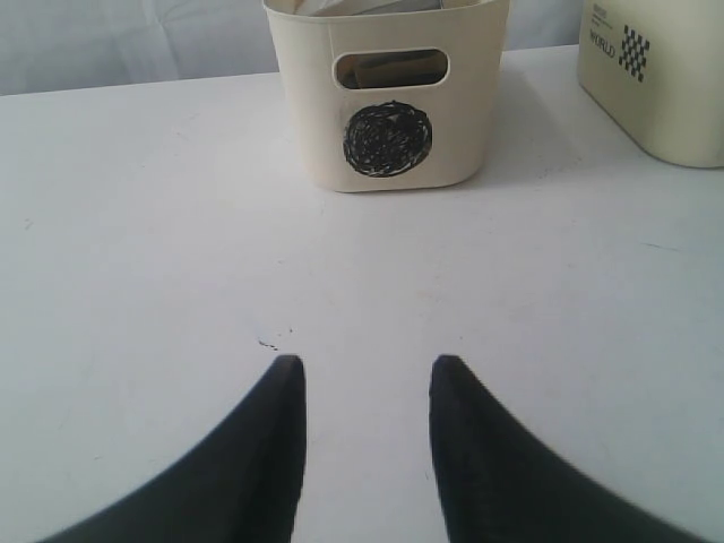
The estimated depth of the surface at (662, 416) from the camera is 10 in.
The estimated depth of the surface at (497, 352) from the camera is 11 in.
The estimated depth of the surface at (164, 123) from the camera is 23 in.
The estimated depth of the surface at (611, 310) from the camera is 12 in.
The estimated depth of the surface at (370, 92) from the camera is 14 in.
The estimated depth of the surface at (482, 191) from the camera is 16 in.
